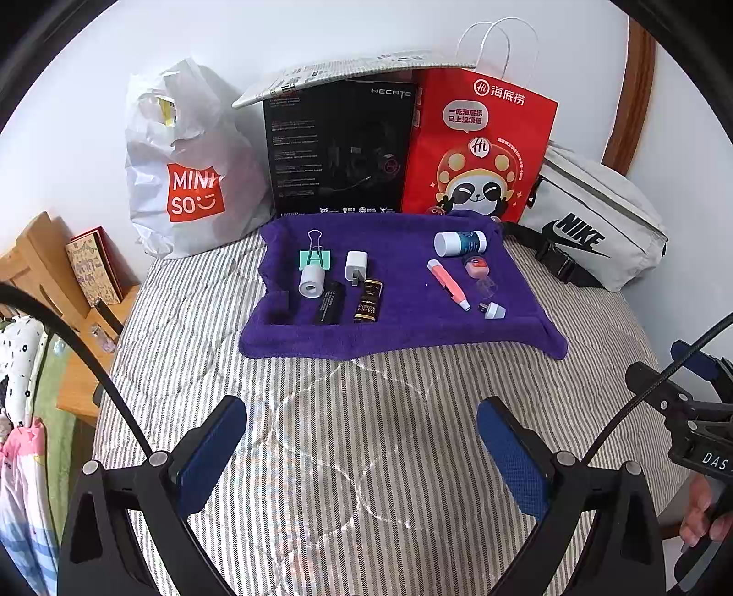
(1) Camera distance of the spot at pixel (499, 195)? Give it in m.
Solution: about 0.411 m
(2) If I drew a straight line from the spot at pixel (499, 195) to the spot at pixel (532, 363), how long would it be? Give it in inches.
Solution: about 11.4 in
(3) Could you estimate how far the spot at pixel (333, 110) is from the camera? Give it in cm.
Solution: about 30.5 cm
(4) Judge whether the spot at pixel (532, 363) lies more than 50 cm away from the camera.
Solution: no
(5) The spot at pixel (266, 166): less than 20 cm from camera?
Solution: no
